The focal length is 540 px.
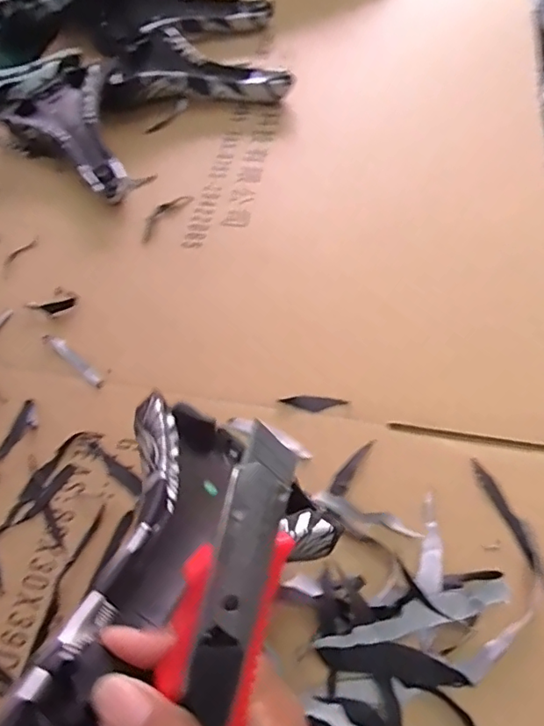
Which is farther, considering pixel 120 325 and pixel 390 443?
pixel 120 325

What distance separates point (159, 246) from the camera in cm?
56.9

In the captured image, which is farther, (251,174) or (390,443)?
(251,174)

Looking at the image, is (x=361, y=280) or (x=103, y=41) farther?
(x=103, y=41)

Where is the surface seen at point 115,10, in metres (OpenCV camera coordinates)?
(-0.220, -0.487, 0.769)

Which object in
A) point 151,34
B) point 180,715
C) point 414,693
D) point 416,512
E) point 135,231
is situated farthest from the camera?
point 151,34

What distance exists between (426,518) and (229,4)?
2.558 feet

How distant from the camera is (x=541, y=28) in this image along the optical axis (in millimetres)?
763

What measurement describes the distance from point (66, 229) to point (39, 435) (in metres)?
0.248

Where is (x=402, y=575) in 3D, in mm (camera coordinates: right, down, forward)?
(89, 147, 366)

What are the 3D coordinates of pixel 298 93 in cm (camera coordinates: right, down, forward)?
(3.1, -33.2, 69.3)

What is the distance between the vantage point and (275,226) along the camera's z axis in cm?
59.0

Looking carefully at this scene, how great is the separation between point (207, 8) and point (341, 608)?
2.729 ft

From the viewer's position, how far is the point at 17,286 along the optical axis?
53.5cm

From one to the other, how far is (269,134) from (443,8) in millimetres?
378

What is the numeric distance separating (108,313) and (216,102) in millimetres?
351

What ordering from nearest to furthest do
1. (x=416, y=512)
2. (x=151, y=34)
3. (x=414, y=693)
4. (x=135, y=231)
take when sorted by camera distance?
(x=414, y=693) < (x=416, y=512) < (x=135, y=231) < (x=151, y=34)

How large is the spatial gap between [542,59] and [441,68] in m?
0.121

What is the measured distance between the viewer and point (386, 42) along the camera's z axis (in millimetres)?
787

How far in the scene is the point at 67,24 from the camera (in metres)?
0.792

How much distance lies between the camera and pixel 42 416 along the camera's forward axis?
443 mm

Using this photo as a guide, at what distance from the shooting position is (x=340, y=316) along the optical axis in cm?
58.0

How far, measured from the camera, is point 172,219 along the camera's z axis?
58.7 cm
